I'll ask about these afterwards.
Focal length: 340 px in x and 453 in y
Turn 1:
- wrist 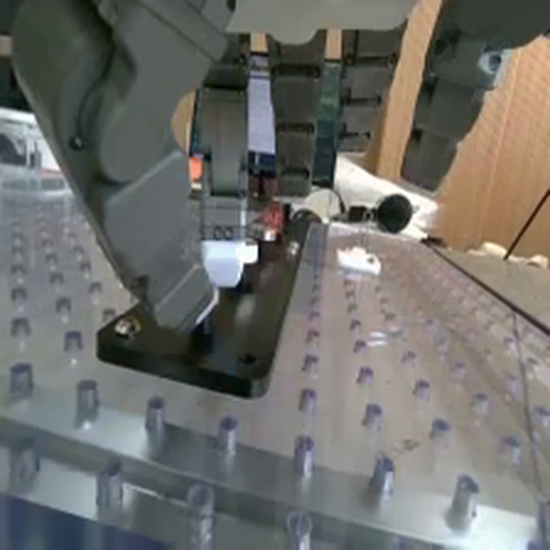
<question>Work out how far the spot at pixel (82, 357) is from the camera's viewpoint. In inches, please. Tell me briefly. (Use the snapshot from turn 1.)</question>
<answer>I'd estimate 5.1 inches.</answer>
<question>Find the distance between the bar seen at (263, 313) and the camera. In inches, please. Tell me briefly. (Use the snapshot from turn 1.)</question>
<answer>6.7 inches or so.</answer>
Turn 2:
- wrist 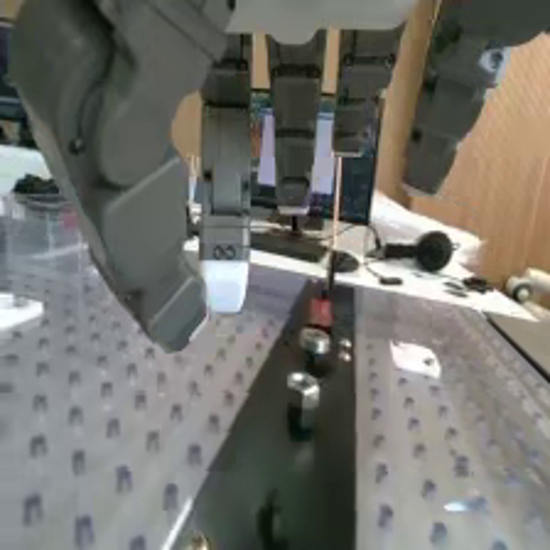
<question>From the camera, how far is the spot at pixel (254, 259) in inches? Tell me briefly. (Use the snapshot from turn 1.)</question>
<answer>That's 8.3 inches.</answer>
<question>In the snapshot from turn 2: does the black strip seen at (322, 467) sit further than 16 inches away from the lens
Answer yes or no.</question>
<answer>no</answer>
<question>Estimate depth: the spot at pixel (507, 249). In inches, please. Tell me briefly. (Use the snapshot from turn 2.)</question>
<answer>The camera is 98.8 inches from the spot at pixel (507, 249).</answer>
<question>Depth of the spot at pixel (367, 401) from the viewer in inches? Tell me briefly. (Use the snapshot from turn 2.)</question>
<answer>9.5 inches or so.</answer>
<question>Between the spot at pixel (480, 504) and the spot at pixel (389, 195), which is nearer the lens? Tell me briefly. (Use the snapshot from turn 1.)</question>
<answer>The spot at pixel (480, 504) is in front.</answer>
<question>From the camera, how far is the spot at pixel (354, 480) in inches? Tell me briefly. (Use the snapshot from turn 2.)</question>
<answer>6.5 inches from the camera.</answer>
